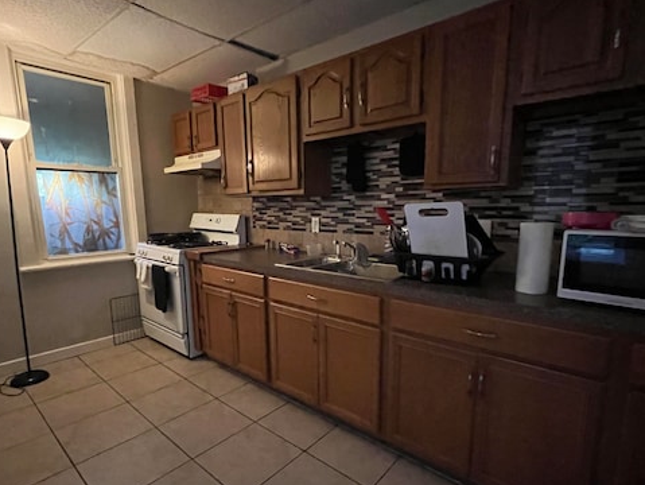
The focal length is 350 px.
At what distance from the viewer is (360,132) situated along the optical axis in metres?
2.10

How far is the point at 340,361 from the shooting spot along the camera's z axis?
1837mm

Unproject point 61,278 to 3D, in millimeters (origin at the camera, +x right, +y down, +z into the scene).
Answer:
(-2132, 303, 2867)

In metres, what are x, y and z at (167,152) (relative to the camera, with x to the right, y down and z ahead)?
(-1.49, -0.85, 3.45)

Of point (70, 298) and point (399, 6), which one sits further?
point (70, 298)

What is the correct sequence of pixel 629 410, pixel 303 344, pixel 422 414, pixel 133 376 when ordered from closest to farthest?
pixel 629 410 < pixel 422 414 < pixel 303 344 < pixel 133 376

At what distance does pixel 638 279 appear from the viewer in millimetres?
1161

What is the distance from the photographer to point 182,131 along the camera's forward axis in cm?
330

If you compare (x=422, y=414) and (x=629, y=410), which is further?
(x=422, y=414)

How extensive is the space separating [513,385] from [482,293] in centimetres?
37

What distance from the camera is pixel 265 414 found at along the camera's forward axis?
6.77 feet

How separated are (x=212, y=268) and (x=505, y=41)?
2.15 m

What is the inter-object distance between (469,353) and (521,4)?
1.46m

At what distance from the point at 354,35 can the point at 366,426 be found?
94.8 inches

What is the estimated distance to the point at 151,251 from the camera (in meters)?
2.94

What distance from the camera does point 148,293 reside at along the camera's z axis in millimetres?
3073

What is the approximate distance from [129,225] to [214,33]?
1852 millimetres

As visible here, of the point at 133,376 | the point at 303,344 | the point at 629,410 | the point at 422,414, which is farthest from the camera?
the point at 133,376

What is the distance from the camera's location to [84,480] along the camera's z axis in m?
1.57

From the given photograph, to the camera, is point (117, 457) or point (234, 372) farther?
point (234, 372)

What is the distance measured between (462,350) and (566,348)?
1.20 feet

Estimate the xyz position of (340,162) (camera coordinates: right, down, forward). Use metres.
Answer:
(0.13, -0.56, 2.54)

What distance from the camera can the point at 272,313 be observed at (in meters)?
2.15
